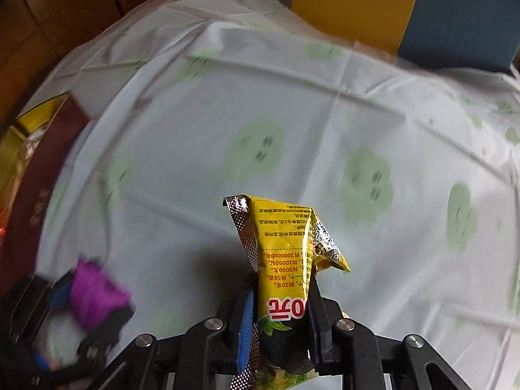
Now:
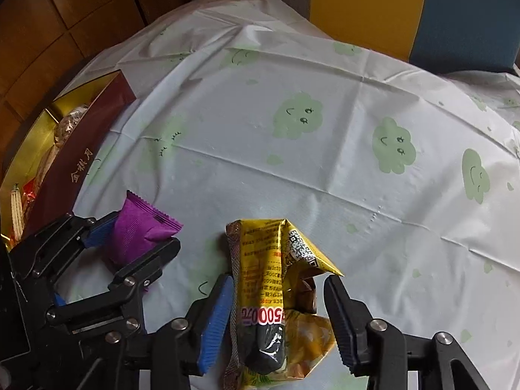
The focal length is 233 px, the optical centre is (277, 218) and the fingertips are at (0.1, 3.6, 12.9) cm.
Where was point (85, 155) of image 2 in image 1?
[40, 197]
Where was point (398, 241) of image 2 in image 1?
[359, 309]
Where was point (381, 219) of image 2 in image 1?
[339, 289]
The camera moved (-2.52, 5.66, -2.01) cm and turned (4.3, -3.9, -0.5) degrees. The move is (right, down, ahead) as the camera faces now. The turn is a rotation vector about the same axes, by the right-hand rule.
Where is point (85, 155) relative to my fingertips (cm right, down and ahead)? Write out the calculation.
In image 1: (40, 197)
Lens distortion: too large to triangulate
Depth by eye: about 18.8 cm
Right of the camera: about -21.7 cm
Down from the camera: about -7.2 cm
From the fingertips = (right, down, depth) - fingertips = (-21.7, -7.2, 18.8) - (0.1, 3.6, 12.9) = (-21.8, -10.8, 5.9) cm
Between the fingers? no
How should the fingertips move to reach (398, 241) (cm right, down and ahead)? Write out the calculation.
In image 1: (359, 309)
Lens distortion: too large to triangulate
Depth by eye: about 15.7 cm
Right of the camera: about 9.0 cm
Down from the camera: about 1.7 cm
From the fingertips = (right, down, depth) - fingertips = (9.0, 1.7, 15.7) - (0.1, 3.6, 12.9) = (8.9, -1.9, 2.8) cm
Between the fingers? no
